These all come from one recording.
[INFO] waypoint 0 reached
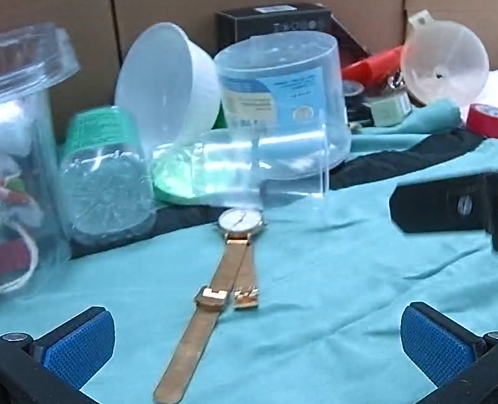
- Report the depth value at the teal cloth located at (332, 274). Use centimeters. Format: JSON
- {"estimate_cm": 23.2}
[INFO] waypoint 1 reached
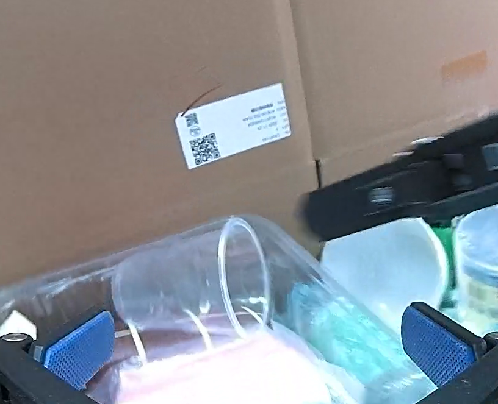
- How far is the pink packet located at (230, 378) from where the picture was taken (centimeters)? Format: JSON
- {"estimate_cm": 21.2}
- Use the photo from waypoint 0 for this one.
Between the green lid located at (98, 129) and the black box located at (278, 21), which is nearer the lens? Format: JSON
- {"estimate": "green lid"}
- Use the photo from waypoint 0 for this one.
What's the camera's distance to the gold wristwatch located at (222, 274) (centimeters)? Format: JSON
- {"estimate_cm": 23.5}
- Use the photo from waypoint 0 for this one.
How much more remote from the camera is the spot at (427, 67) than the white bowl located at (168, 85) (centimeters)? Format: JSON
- {"estimate_cm": 8.3}
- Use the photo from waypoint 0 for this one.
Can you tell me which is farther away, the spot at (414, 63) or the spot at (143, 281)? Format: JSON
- {"estimate": "spot at (414, 63)"}
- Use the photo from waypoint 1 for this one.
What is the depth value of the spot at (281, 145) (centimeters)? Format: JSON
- {"estimate_cm": 33.5}
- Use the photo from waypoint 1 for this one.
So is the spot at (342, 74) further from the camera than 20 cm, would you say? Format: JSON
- {"estimate": true}
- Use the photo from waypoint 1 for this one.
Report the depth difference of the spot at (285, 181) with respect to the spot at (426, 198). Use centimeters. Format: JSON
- {"estimate_cm": 24.2}
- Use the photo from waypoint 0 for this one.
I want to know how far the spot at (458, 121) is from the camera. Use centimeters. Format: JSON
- {"estimate_cm": 36.4}
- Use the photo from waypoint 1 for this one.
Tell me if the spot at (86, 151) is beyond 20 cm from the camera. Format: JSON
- {"estimate": true}
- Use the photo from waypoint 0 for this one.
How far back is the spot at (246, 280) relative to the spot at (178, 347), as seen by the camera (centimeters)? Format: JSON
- {"estimate_cm": 3.7}
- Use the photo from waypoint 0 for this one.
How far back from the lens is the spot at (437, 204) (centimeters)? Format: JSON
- {"estimate_cm": 14.3}
